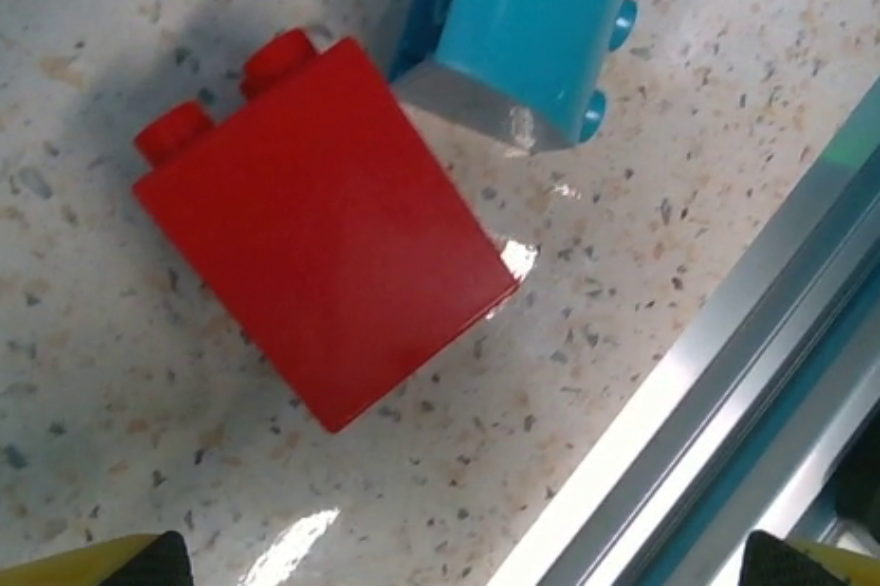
Query: Of the blue brick at x=524, y=2 or the red brick at x=325, y=239, which would a left-moving sweep hit last?
Result: the red brick
Query: If this photo were mirrored horizontally, would the red brick at x=325, y=239 appear to the left or right of the blue brick at x=524, y=2?
Result: right
